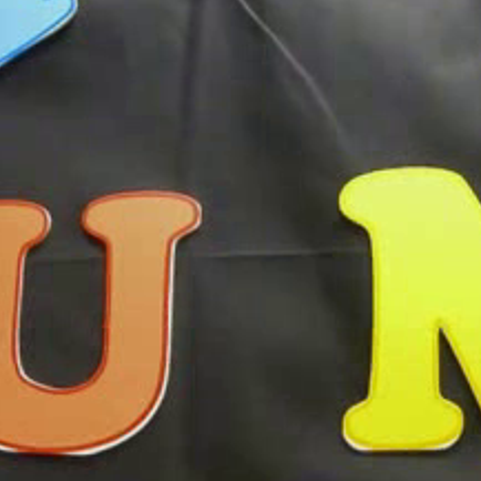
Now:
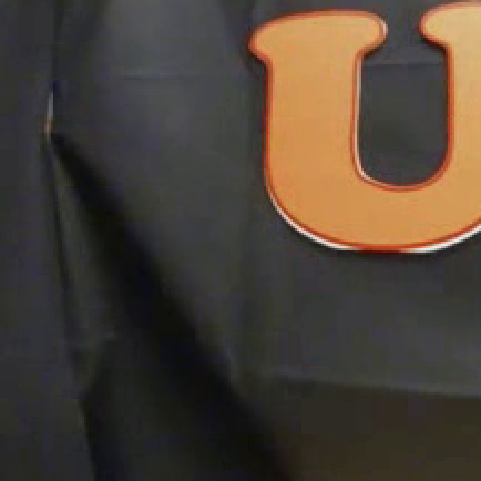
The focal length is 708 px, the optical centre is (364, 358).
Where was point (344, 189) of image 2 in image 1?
[7, 390]
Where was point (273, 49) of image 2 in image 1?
out of view
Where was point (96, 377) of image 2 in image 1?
out of view
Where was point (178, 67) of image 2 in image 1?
out of view
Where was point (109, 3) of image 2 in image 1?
out of view
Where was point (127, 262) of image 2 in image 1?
out of view
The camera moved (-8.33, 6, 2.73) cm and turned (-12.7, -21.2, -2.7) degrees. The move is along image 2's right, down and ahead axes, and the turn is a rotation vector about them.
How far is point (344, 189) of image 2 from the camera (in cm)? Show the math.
In image 1: (7, 390)
Lens distortion: too large to triangulate
Depth by eye: about 71.5 cm
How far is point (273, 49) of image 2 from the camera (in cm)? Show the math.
In image 1: out of view, so can't triangulate
Depth by eye: about 71.5 cm
